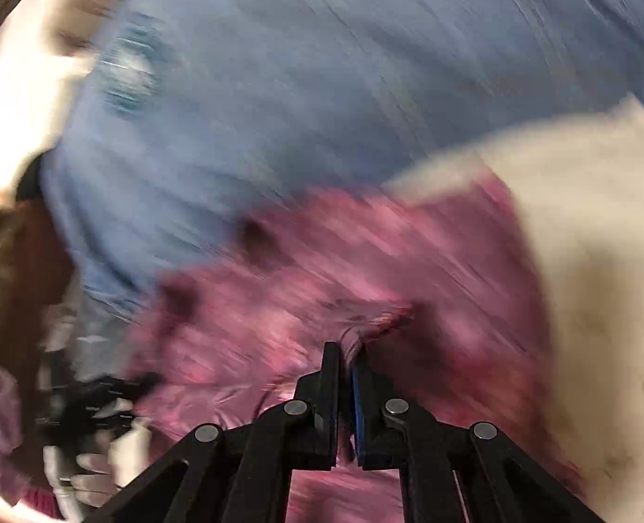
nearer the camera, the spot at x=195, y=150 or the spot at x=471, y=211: The spot at x=471, y=211.
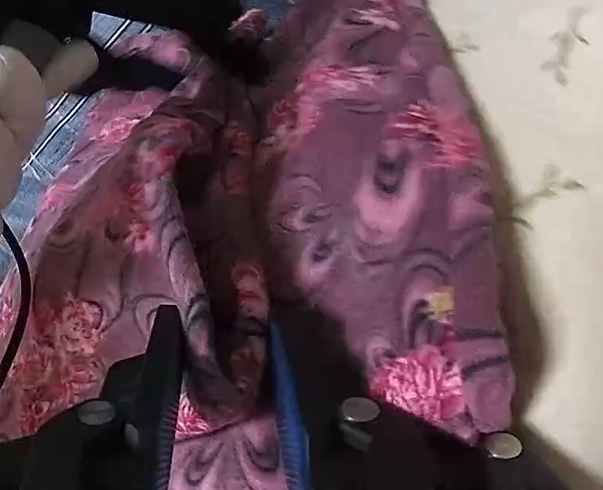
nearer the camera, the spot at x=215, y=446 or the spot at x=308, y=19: The spot at x=215, y=446.
